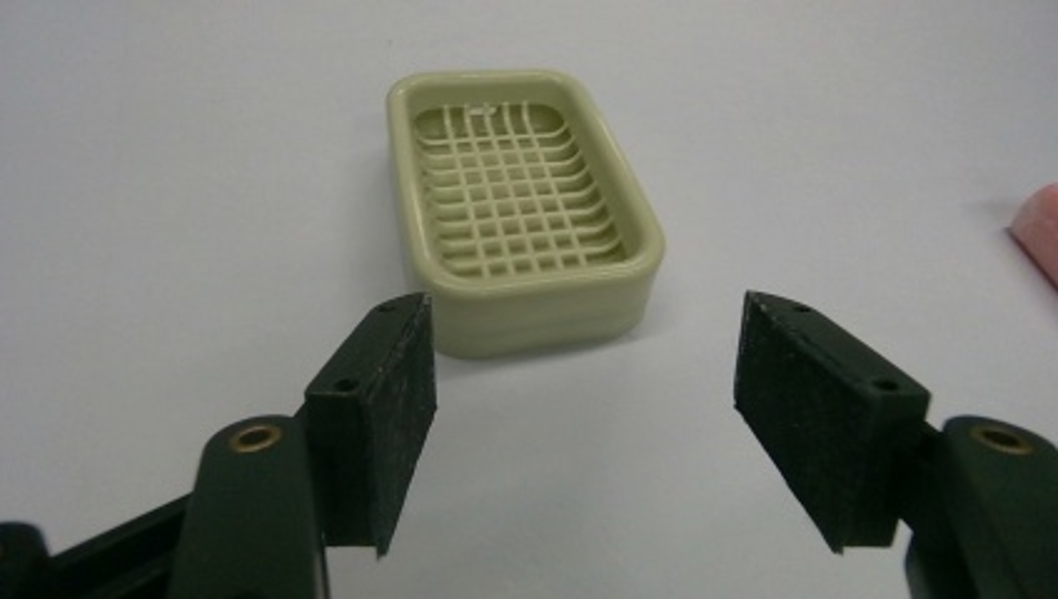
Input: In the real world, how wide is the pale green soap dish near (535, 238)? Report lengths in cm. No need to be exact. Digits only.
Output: 8
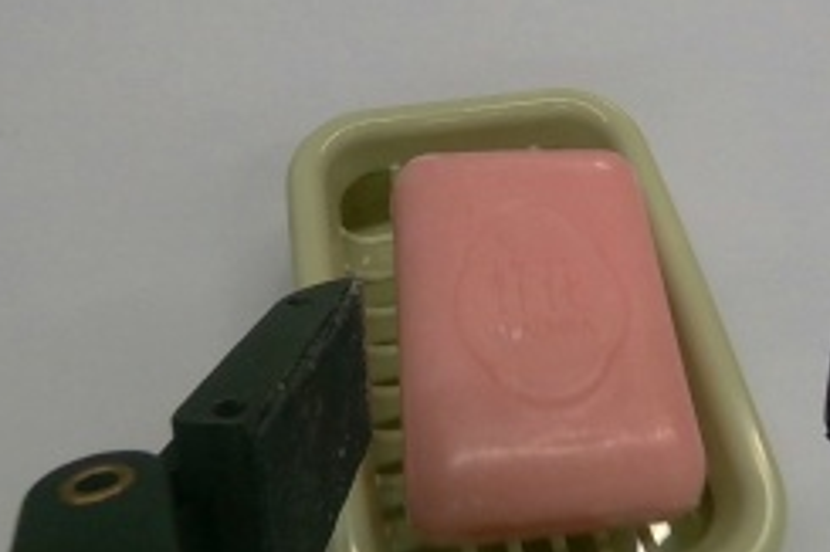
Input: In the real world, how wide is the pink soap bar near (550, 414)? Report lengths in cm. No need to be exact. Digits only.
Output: 5
